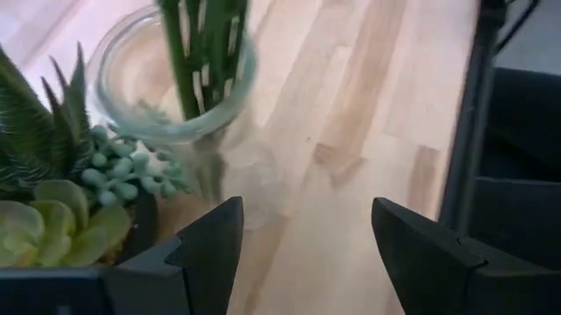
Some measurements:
What's the distance to point (x=447, y=249) from the camera position? A rough figure will do. -> Roughly 65 mm.
Between point (x=422, y=66) and point (x=295, y=215), which is nearer the lens? -> Point (x=295, y=215).
what is distance of point (x=19, y=52) to the camera
A rough figure will do. -> Roughly 251 mm.
Report the depth value at point (x=110, y=183). A rough figure will do. -> Roughly 150 mm.
Taking depth into account, what's the distance between point (x=19, y=52) and point (x=110, y=183)? A rough figure will do. -> Roughly 207 mm.
Measure how far point (x=102, y=169) and point (x=69, y=94) are from each other. A rough figure will do. -> Roughly 44 mm.
Camera distance of point (x=102, y=169)? A rough figure will do. -> Roughly 151 mm.
